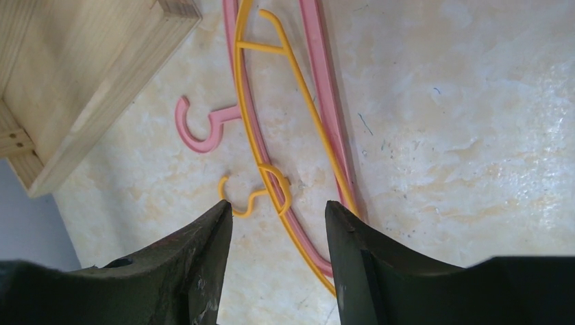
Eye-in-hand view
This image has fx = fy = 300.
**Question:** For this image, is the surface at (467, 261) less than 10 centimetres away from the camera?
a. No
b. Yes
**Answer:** a

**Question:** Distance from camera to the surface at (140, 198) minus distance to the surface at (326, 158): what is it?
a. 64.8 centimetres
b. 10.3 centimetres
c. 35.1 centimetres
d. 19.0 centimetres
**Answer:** d

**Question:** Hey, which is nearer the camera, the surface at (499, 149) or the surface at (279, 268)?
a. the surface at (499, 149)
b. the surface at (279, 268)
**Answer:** a

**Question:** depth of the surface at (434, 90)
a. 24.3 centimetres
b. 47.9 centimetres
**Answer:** a

